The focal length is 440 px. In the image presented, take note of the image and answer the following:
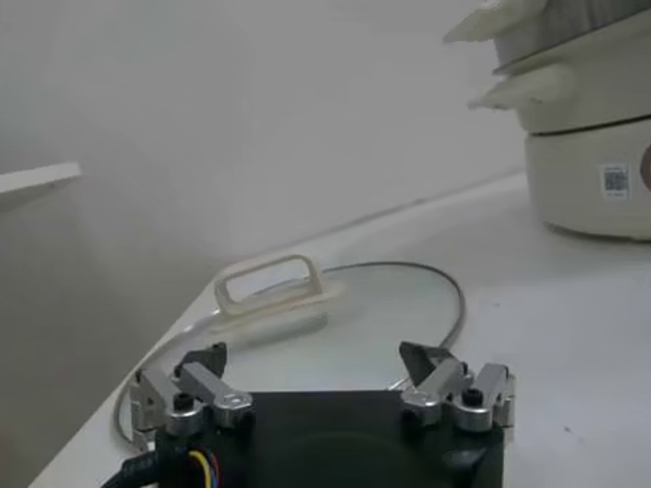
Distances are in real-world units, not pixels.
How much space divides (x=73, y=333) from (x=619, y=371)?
85.4 cm

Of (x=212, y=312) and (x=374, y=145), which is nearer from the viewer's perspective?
(x=212, y=312)

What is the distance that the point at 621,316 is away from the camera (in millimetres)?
246

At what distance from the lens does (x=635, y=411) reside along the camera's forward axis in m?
0.183

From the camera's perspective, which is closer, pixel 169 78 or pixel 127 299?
pixel 169 78

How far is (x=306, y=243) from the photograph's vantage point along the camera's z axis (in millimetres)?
707

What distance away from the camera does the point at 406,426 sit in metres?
0.149

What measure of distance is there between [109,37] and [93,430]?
1.956ft

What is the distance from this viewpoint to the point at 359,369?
278 mm

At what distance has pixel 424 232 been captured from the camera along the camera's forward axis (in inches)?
20.92

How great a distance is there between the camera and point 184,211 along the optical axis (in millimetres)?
721

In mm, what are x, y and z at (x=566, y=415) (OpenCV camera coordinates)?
(102, 73, 191)

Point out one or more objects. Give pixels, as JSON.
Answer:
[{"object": "glass lid", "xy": [301, 312]}]

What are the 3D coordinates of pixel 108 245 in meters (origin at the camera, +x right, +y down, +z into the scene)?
(-0.385, 0.003, 0.740)

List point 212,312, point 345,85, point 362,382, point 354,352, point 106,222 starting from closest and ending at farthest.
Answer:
1. point 362,382
2. point 354,352
3. point 212,312
4. point 345,85
5. point 106,222

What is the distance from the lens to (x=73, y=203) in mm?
722

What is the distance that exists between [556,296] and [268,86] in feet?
1.719

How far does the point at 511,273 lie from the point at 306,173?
1.370 feet
